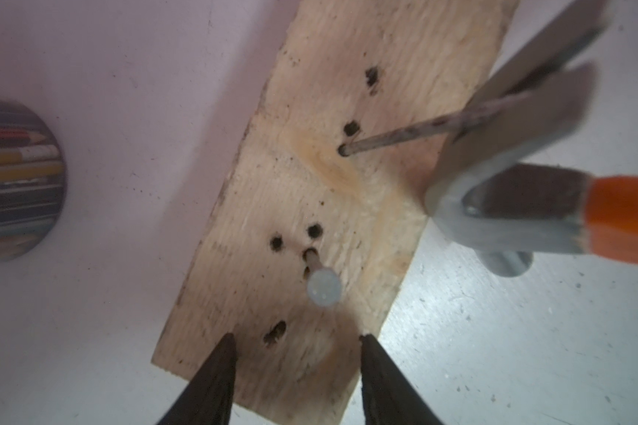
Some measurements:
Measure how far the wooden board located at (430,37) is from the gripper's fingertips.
4.8 inches
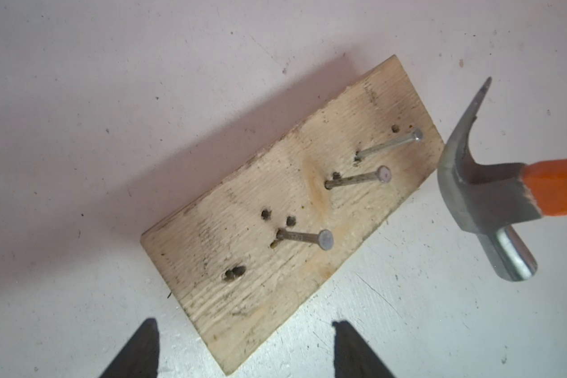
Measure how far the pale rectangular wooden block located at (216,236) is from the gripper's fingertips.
2.6 inches
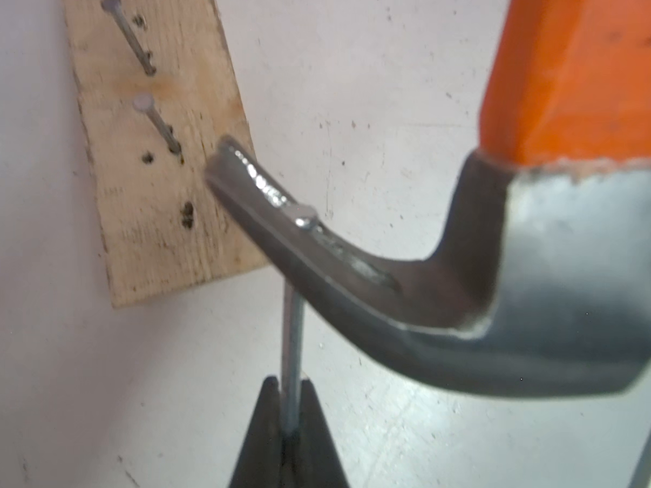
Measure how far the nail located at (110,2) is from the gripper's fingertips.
5.8 inches
